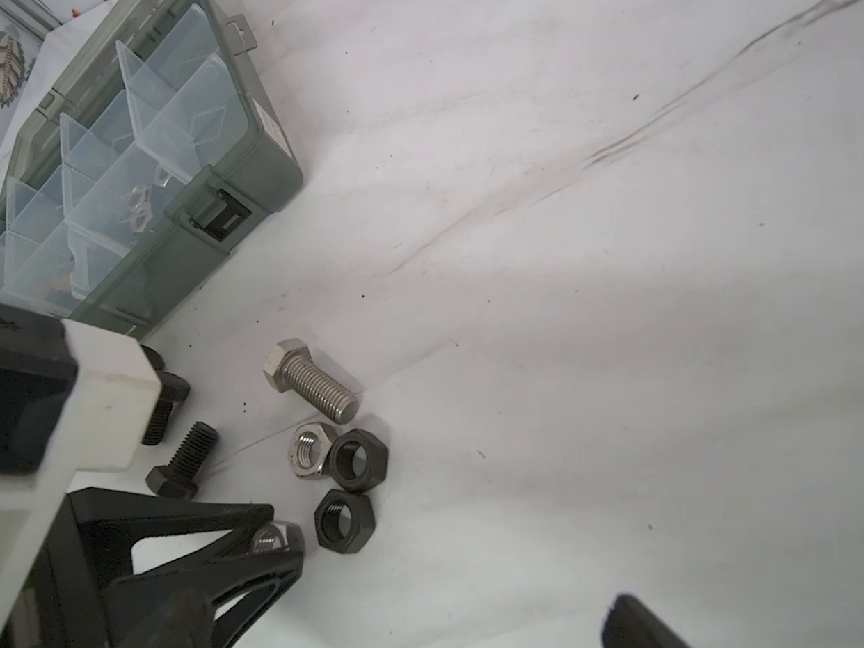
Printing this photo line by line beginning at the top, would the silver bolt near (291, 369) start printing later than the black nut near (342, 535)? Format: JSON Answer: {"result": "no"}
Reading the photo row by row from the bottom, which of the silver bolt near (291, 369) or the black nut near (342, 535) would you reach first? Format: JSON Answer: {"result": "the black nut"}
